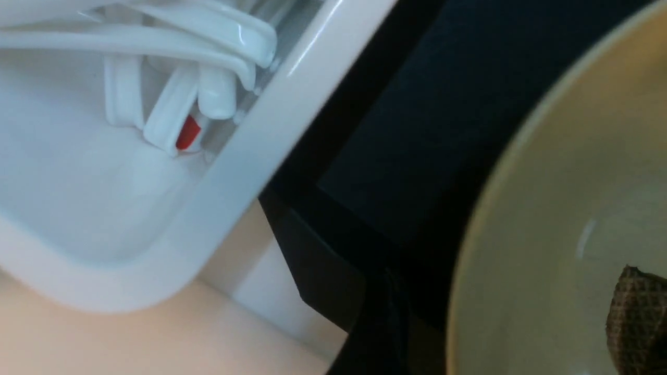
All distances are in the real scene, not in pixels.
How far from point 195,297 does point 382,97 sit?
13.0 cm

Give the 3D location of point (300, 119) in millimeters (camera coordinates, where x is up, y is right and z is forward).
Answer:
(18, -9, 114)

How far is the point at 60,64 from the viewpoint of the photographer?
0.597ft

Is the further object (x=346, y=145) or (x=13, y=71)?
(x=346, y=145)

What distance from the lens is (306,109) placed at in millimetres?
114

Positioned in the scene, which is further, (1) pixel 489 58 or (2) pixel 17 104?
(1) pixel 489 58

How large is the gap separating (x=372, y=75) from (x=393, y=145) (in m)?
0.032

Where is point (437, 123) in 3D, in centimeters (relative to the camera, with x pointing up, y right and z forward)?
(3.1, 4.5, 20.9)

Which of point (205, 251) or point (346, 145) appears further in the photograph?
point (346, 145)

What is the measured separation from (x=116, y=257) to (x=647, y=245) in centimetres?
21.1

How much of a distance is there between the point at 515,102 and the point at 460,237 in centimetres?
6.4

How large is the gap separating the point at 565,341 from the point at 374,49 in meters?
0.151

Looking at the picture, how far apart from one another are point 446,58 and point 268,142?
0.119 meters

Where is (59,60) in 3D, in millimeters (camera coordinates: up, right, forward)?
(52, -107, 183)

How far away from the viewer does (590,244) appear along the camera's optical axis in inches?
8.16

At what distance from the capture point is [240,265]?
0.222m

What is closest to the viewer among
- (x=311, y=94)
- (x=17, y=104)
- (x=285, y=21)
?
(x=311, y=94)

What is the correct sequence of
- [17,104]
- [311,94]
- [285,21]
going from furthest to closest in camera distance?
[285,21]
[17,104]
[311,94]

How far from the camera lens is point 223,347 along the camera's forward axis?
23.2 centimetres

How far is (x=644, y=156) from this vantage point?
0.196m

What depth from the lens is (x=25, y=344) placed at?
0.781ft

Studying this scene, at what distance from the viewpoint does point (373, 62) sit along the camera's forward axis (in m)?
0.205

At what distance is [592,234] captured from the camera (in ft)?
0.677
